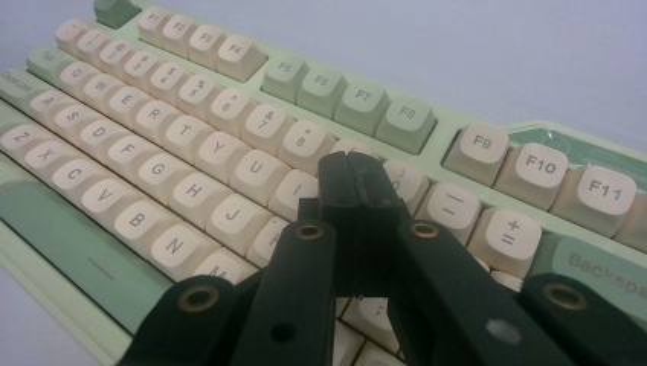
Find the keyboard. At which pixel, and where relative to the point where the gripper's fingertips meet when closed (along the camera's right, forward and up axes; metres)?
(189, 138), offset (-0.062, 0.019, 0.024)

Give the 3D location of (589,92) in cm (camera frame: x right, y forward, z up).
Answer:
(14.4, 17.8, 4.9)

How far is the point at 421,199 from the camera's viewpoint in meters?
0.110

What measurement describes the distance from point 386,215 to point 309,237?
0.062 ft

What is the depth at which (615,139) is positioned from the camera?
159mm

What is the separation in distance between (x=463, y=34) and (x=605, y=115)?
9.2 cm

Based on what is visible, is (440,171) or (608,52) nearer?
(440,171)

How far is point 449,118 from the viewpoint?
0.131 metres

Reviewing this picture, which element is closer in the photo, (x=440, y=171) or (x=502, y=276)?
(x=502, y=276)

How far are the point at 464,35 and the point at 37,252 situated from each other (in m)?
0.246

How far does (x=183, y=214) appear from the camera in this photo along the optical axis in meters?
0.118

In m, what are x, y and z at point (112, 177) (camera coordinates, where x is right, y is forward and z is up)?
(-0.082, 0.128, 0.002)

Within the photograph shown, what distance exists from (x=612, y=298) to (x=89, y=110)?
7.88 inches

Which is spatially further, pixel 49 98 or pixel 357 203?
pixel 49 98

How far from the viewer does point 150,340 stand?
4.8cm

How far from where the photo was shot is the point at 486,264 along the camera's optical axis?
10.1 cm

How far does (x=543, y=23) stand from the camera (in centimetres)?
21.3

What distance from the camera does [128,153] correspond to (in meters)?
0.130
